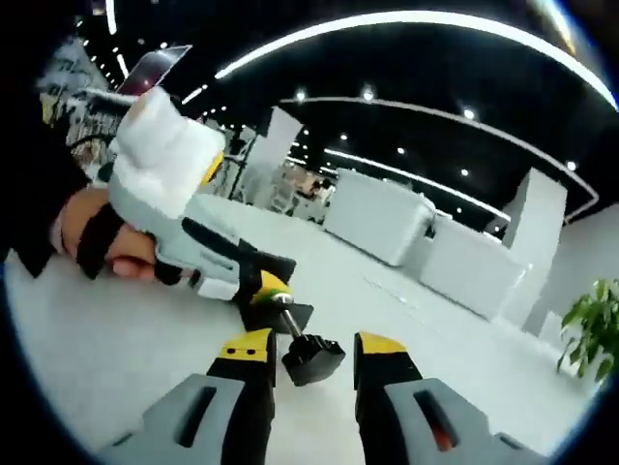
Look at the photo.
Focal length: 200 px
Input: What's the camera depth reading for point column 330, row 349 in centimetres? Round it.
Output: roughly 10 cm
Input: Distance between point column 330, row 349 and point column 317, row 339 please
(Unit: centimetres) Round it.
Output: roughly 1 cm
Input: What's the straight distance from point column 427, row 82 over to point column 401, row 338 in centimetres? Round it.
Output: roughly 303 cm
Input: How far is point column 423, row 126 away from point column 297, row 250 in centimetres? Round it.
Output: roughly 378 cm
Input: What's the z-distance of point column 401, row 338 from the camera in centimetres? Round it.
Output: roughly 23 cm
